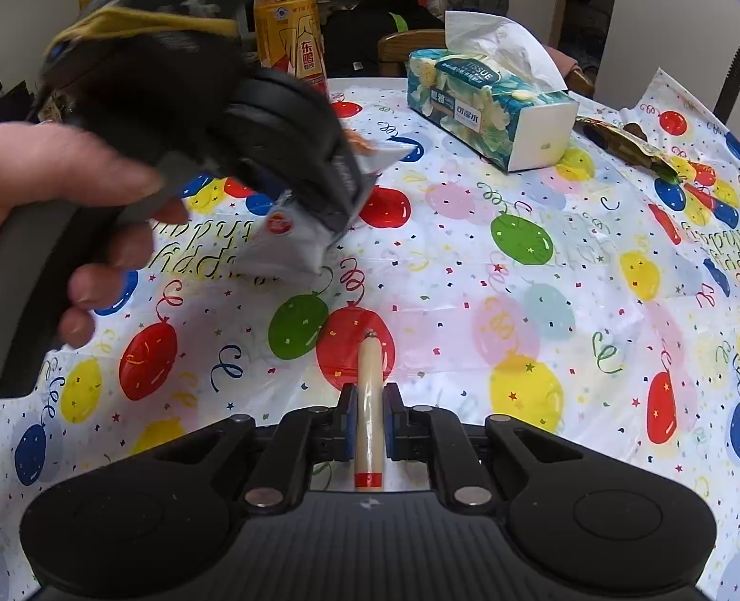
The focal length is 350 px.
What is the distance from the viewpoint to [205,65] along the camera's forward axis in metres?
0.067

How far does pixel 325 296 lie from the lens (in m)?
0.209

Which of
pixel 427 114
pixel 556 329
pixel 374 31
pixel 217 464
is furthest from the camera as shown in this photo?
pixel 374 31

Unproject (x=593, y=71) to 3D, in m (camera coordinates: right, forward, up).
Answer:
(1.960, 2.176, 2.023)

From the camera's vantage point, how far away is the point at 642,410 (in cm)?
15.3

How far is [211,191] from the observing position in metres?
0.276

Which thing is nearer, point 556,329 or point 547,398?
point 547,398

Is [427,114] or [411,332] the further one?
[427,114]

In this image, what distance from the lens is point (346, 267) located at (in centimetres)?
22.1

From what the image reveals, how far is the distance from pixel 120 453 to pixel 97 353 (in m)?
0.075

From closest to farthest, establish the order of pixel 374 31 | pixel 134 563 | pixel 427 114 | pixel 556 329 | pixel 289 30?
1. pixel 134 563
2. pixel 556 329
3. pixel 289 30
4. pixel 427 114
5. pixel 374 31

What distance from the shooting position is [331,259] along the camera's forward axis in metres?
0.226

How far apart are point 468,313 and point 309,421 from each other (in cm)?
13.5

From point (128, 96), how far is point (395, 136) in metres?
0.293

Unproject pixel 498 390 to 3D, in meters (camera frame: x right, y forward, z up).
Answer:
(0.066, 0.172, -0.046)

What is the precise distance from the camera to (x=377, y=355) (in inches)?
5.60

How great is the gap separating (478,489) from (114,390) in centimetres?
21.0

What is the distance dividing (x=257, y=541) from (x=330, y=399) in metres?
0.129

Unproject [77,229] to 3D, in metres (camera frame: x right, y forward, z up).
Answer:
(-0.082, 0.073, 0.020)

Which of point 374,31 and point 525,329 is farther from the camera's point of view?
point 374,31

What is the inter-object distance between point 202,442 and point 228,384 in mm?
108

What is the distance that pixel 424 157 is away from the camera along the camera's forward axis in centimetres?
29.9

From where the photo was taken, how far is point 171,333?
194 millimetres
